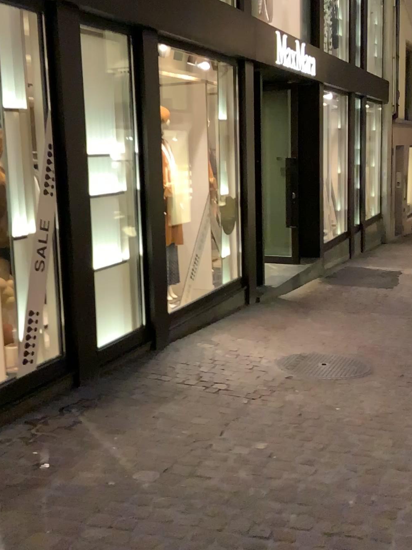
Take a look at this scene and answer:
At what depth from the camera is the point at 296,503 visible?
2887 mm

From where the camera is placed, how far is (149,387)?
4.43 m

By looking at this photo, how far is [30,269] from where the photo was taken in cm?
418

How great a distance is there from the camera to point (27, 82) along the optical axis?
423 centimetres

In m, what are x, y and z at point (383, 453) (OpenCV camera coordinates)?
(0.89, 0.89, 3.38)

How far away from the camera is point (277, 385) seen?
4.50 m

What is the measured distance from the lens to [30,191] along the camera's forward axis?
13.8 feet

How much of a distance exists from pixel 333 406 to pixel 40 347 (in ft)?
6.04

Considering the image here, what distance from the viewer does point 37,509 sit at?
9.37 feet

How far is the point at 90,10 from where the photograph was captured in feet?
13.6

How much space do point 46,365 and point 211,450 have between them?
134 cm

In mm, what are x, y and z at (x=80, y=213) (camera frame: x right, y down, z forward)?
(-828, -409, 4384)

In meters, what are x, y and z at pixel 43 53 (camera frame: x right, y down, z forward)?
(-1.03, -1.40, 4.13)

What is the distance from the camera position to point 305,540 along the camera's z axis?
2608 millimetres
